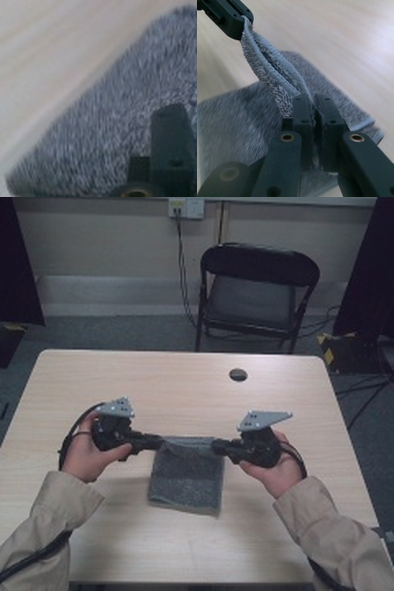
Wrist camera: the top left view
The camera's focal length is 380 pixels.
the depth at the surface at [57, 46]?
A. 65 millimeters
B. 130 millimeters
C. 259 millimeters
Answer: C
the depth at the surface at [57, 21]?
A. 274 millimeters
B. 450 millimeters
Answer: A
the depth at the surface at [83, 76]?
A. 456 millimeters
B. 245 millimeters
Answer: B
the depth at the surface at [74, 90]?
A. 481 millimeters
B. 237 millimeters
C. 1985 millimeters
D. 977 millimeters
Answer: B
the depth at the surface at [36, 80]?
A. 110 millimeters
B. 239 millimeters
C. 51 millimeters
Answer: B
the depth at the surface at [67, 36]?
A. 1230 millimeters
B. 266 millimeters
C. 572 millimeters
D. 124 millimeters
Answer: B
